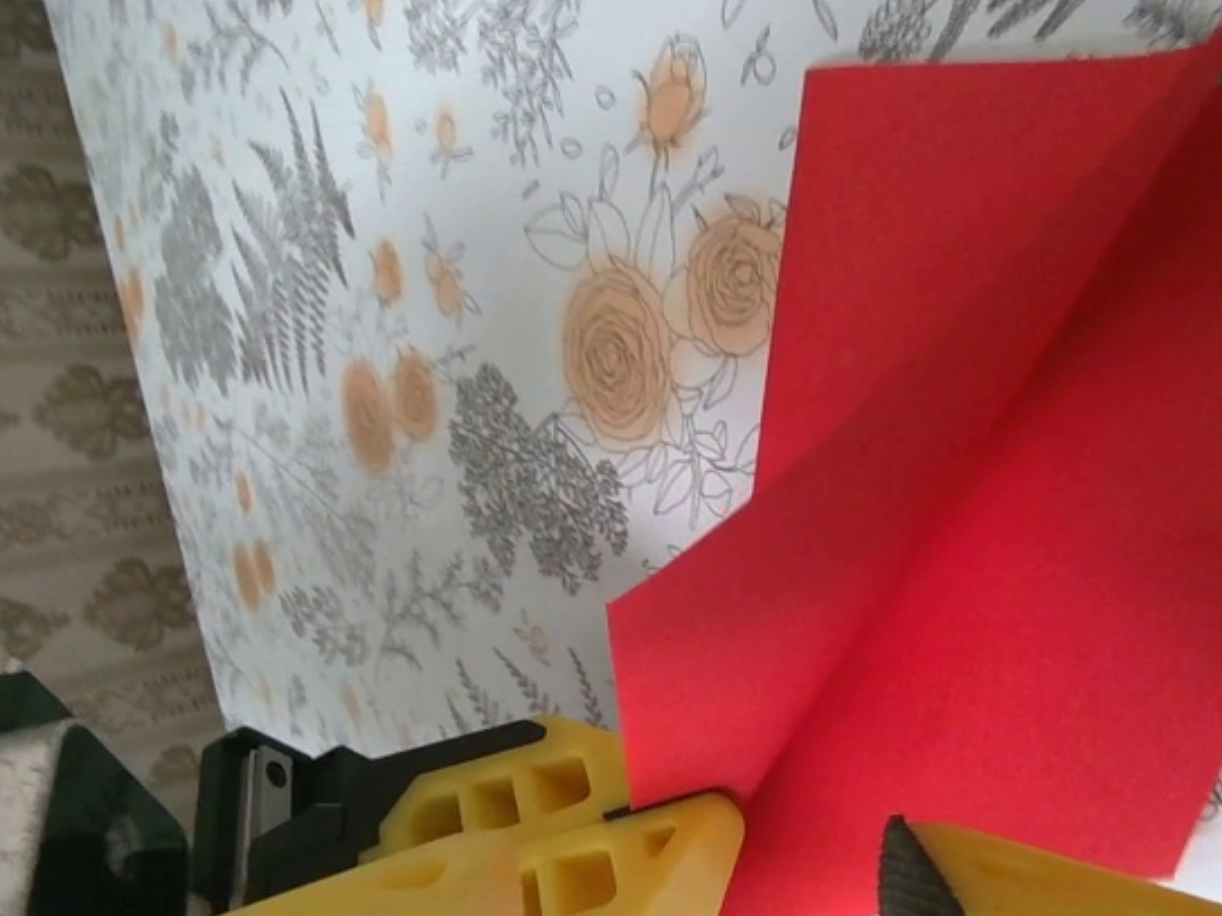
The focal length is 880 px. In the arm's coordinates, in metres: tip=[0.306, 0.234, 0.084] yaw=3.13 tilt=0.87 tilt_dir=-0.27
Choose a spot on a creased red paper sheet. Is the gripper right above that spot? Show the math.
Creased red paper sheet: at (1085, 374)
Going straight down, the gripper lands at: (1028, 686)
Error right in the image ≈ 0.004 m
Error up in the image ≈ 0.048 m
Image right, in the arm's axes = (cos(yaw), sin(yaw)) = (cos(3.13), sin(3.13)) = (-1.000, 0.012)
Image up, in the arm's axes = (-sin(yaw), cos(yaw)) = (-0.012, -1.000)
Move = error right × image right + error up × image up = 0.004 × (-1.000, 0.012) + 0.048 × (-0.012, -1.000) = (-0.005, -0.048) m
Goal = tip + move = (0.306, 0.234) + (-0.005, -0.048) = (0.301, 0.186) m
Distance to move = √((-0.005)² + (-0.048)²) = 0.048 m
Lined up (within 0.02 m)? 0.048 ≥ 0.02, so no
